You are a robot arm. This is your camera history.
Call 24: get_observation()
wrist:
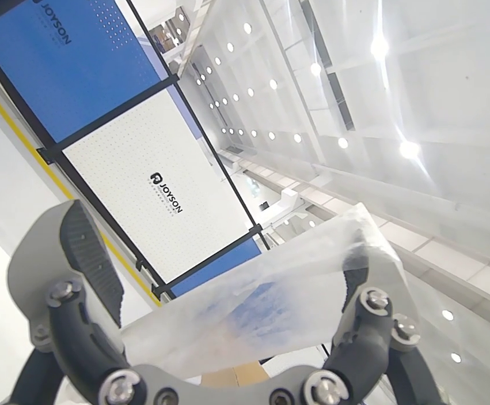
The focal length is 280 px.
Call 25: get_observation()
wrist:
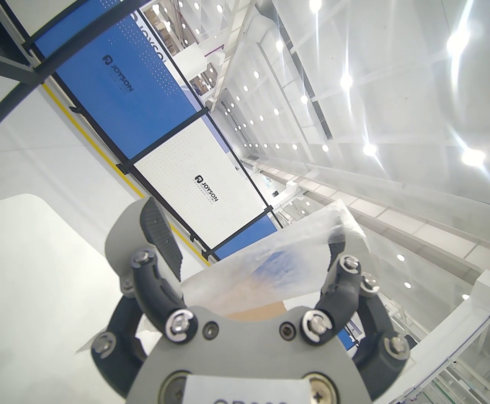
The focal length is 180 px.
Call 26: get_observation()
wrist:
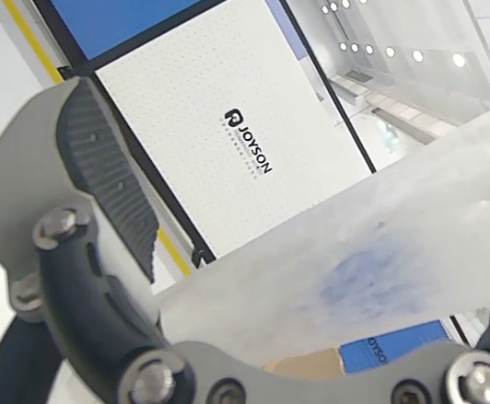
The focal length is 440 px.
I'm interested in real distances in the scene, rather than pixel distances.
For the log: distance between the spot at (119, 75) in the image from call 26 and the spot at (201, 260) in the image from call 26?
Roughly 1.10 m.
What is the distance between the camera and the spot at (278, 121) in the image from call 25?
That's 12.13 m.
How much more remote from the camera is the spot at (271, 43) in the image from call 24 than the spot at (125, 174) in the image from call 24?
About 8.21 m further away.
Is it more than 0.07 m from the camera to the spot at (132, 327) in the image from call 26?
Yes.
